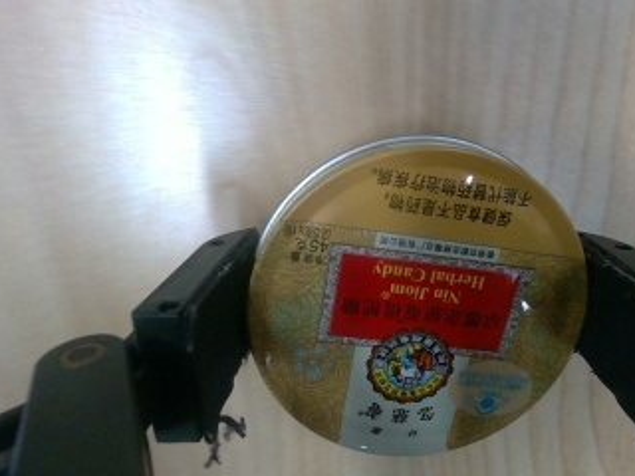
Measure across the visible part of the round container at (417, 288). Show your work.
Actual size ≈ 6.4 cm
Opposite edges: (251, 296), (584, 296)
Size in the image = 584 - 251 = 333 px
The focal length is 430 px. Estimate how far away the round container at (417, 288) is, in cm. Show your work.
Distance from the camera = focal length × actual size / size in the image = 430 × 6.4 / 333 = 8.3 cm
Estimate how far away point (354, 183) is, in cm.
7.4
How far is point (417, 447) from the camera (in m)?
0.089
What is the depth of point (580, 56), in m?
0.104
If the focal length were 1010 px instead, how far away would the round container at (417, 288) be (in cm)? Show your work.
Distance from the camera = focal length × actual size / size in the image = 1010 × 6.4 / 333 = 19.4 cm
